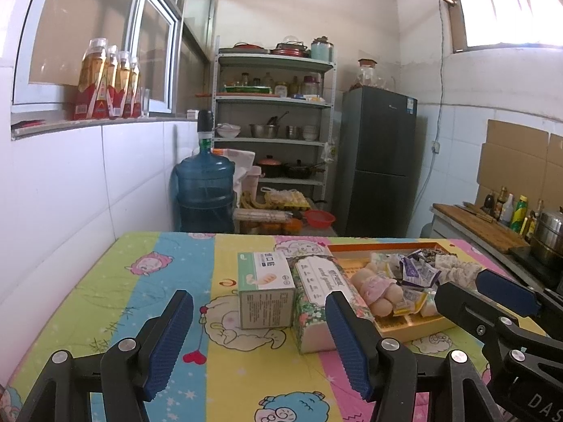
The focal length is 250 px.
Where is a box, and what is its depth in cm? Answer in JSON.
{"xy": [266, 289], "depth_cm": 28.1}
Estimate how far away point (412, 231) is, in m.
2.14
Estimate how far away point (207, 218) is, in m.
1.11
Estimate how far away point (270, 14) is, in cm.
178.4
